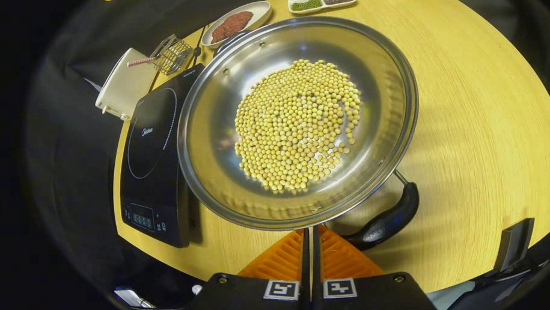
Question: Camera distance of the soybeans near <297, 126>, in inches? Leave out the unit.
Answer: 8.1

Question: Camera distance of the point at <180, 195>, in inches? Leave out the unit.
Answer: 9.5

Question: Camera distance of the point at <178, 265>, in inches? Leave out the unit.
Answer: 10.7

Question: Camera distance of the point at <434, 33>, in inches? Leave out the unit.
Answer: 7.1

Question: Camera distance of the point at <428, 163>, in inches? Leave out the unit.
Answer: 6.3

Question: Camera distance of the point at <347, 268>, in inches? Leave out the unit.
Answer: 3.2

